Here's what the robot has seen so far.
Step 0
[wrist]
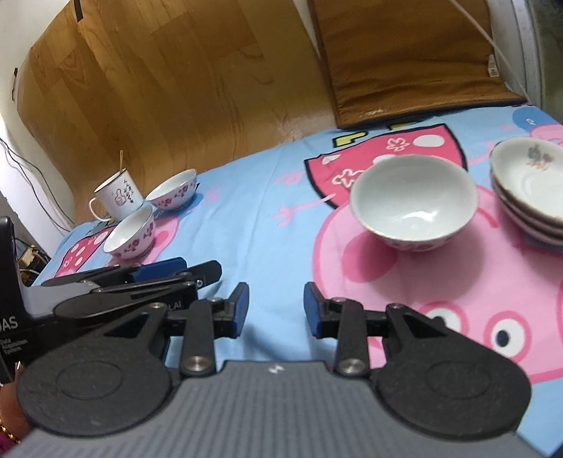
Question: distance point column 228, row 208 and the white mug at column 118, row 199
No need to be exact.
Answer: Approx. 301mm

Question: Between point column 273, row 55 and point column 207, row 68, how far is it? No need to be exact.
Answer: Approx. 127mm

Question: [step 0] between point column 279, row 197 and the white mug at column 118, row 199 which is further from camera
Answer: The white mug at column 118, row 199

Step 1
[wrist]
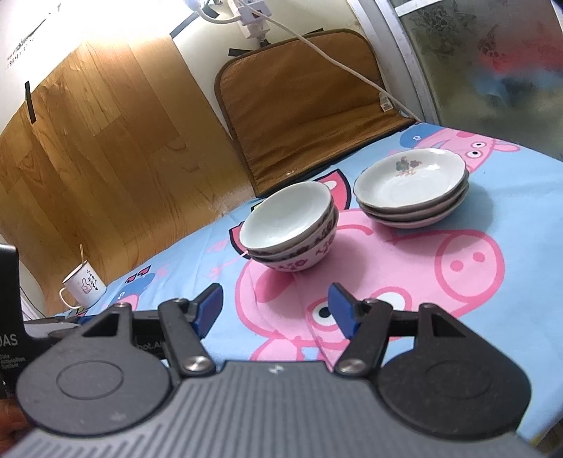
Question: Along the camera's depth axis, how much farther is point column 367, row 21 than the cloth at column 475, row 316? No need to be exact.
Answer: Approx. 326mm

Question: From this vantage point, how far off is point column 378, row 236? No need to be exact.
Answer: Approx. 233mm

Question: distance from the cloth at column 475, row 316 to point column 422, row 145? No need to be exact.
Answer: Approx. 299mm

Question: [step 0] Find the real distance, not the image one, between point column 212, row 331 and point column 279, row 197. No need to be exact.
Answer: Approx. 234mm

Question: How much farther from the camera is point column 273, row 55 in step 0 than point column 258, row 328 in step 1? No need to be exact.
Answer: 193mm

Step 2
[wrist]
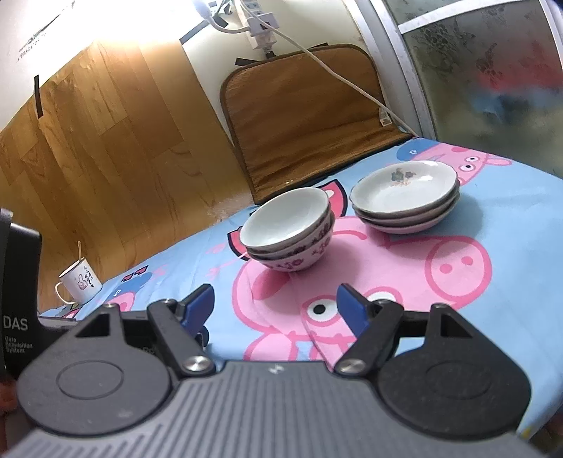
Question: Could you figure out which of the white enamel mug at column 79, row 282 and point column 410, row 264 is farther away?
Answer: The white enamel mug at column 79, row 282

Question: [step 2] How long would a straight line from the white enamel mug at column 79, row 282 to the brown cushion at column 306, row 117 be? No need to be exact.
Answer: Approx. 636mm

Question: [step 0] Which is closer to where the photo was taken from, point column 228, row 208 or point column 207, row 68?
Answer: Point column 228, row 208

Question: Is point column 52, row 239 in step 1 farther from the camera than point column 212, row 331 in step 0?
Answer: Yep

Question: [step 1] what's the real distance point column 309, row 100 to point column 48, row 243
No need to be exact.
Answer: Approx. 792mm

